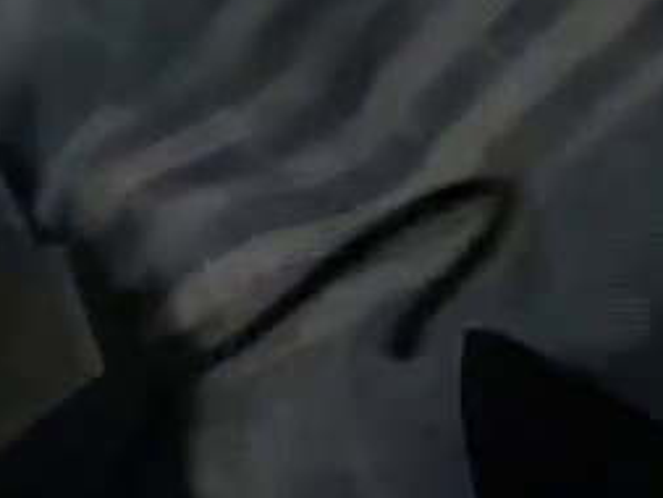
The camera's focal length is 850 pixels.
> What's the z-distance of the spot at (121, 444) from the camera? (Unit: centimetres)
roughly 7.2 centimetres
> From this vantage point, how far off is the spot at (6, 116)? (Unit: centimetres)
roughly 19.5 centimetres
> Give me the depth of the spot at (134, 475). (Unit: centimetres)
roughly 7.4 centimetres
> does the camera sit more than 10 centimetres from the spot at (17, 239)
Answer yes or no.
yes
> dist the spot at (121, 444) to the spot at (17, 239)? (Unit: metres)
roughly 0.139 metres
